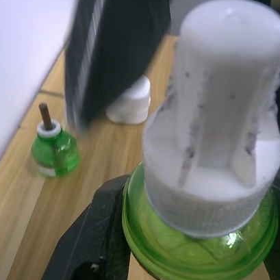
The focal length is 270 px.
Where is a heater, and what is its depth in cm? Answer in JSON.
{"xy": [129, 107], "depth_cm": 32.2}
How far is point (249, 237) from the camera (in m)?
0.065
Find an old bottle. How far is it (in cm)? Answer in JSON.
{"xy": [55, 152], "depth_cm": 26.3}
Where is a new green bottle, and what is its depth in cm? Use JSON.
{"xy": [198, 236], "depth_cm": 6.1}
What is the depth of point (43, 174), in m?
0.286
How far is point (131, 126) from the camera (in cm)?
34.8
